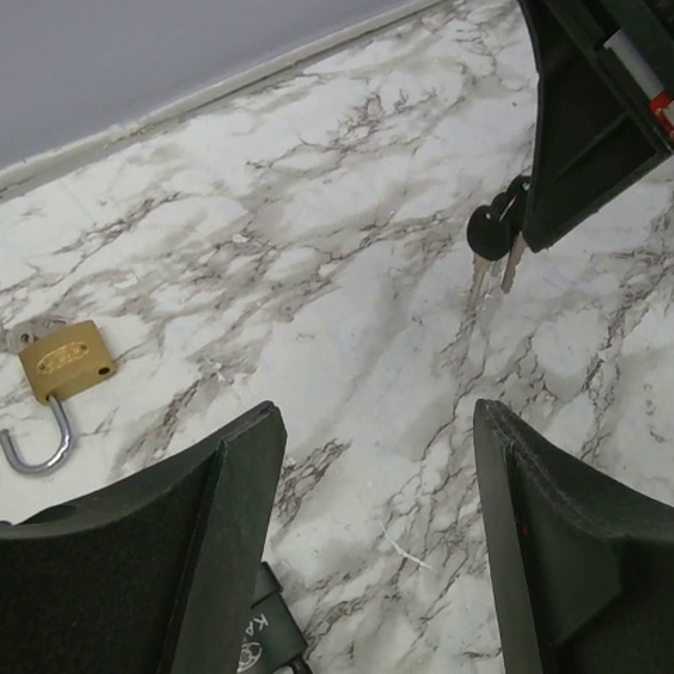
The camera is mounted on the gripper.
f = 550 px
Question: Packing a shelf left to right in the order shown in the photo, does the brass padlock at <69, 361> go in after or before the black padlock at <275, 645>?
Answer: Before.

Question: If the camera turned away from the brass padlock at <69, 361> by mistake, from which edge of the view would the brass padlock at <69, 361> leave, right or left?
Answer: Left.

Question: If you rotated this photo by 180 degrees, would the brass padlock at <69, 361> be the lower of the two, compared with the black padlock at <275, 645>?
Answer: Yes.

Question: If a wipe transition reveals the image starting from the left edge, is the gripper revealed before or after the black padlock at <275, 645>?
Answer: After.

